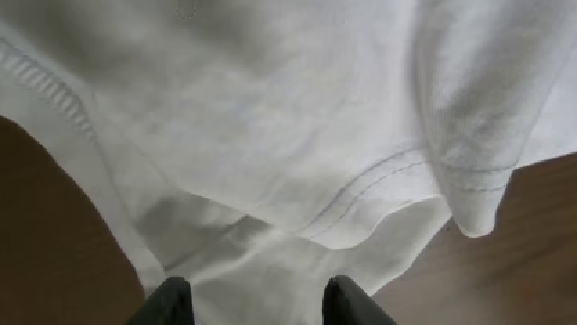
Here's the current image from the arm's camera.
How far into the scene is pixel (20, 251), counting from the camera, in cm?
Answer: about 17.2 centimetres
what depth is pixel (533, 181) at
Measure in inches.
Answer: about 7.9 inches
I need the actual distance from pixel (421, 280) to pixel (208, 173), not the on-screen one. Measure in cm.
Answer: about 13.5 centimetres
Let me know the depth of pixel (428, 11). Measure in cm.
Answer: about 12.6 centimetres
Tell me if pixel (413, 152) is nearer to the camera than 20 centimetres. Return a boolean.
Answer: true
